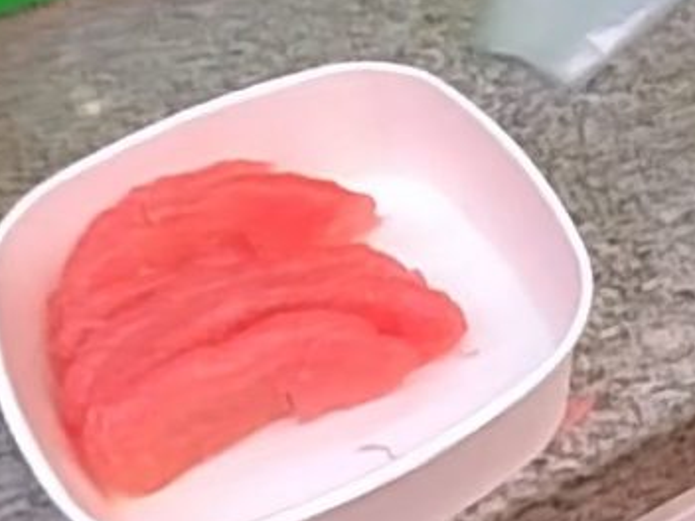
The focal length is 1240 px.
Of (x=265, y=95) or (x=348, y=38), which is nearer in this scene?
(x=265, y=95)

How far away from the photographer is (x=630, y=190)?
1.465ft

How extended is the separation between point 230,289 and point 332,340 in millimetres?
38

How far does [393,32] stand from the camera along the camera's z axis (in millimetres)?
531

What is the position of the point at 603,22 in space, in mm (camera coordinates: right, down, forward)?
(103, -96, 490)

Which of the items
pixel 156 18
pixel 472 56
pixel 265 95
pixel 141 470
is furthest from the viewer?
pixel 156 18

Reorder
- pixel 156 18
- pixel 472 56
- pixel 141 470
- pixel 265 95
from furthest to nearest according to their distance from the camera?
pixel 156 18 > pixel 472 56 > pixel 265 95 > pixel 141 470

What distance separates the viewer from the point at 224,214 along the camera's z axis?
0.414 m

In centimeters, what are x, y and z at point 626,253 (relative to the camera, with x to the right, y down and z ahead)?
(9.8, -0.2, 42.8)

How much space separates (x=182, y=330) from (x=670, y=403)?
0.492 ft

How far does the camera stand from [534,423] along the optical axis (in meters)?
0.386

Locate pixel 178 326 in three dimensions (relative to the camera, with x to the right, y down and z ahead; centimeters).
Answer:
(-4.7, 1.9, 38.1)

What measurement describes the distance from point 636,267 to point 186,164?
6.23 inches

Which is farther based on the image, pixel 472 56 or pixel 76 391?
pixel 472 56

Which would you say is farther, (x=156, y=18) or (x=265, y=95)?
(x=156, y=18)

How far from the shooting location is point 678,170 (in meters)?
0.449

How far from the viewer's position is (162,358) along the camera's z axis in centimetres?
37.2

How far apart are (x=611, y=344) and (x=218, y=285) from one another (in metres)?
0.126

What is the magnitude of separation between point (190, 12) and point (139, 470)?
0.248 m

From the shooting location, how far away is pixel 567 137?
1.547 feet

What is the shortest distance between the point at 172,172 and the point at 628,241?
0.159m

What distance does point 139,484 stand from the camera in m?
0.386

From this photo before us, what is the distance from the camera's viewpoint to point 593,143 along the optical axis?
468mm
